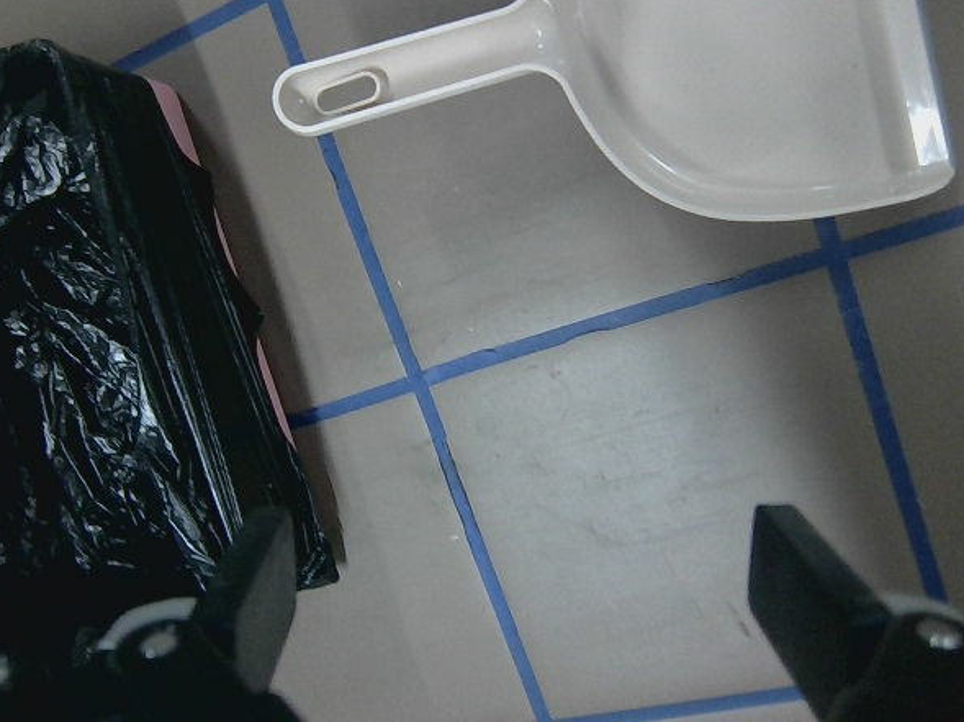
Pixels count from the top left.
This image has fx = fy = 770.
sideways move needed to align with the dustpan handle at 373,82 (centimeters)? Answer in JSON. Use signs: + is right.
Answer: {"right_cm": -5.9}
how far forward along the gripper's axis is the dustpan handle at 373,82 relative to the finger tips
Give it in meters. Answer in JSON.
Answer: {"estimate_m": 0.210}
